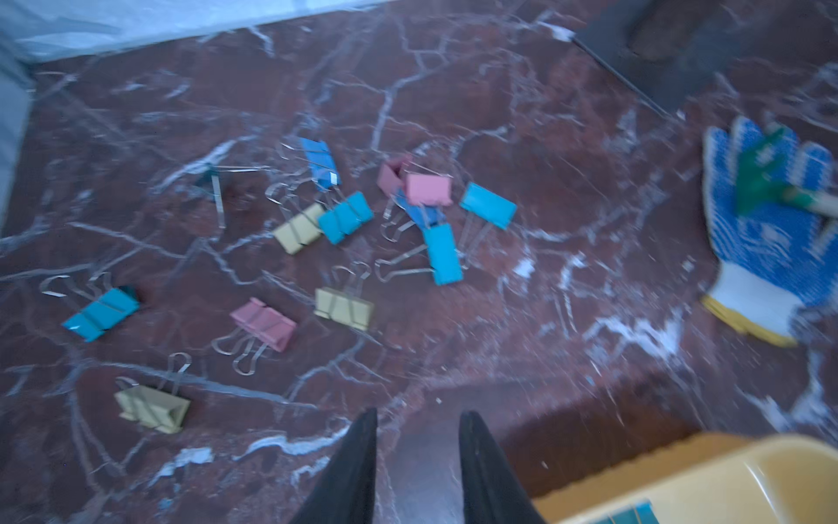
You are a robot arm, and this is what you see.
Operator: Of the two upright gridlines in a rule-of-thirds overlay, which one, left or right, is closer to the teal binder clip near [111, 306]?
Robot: left
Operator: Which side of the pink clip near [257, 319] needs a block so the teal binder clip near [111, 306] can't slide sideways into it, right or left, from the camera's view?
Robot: left
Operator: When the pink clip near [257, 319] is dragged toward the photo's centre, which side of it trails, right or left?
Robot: left
